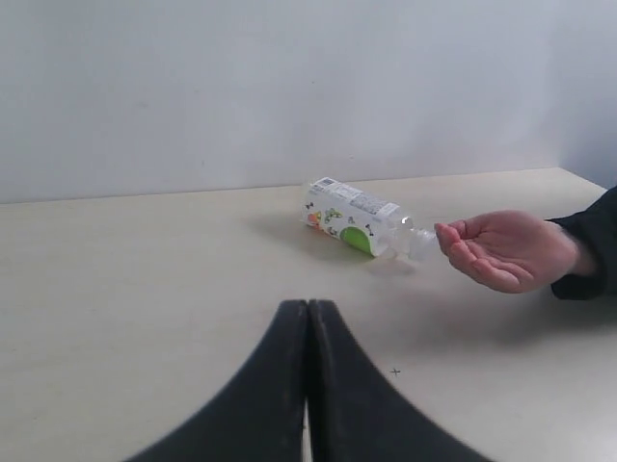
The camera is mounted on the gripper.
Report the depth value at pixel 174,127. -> 61.4 centimeters
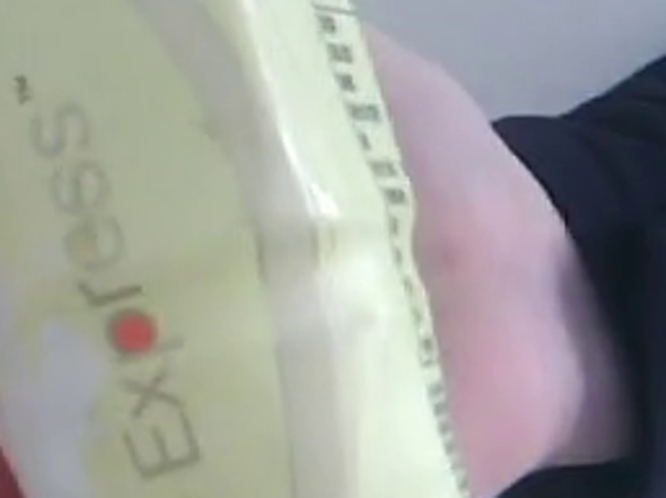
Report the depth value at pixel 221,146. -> 14.3 centimeters
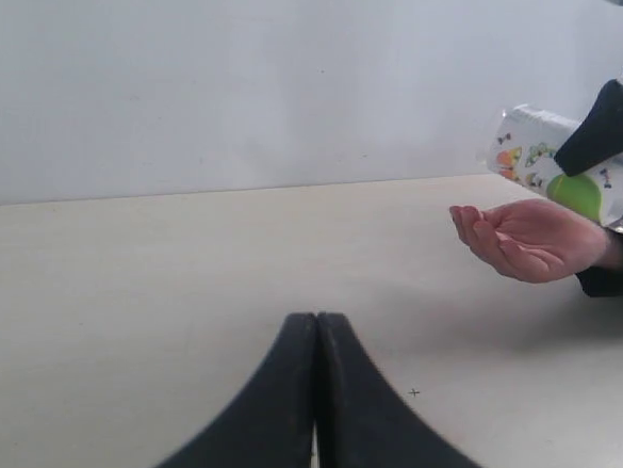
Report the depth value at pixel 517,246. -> 41.8 centimeters
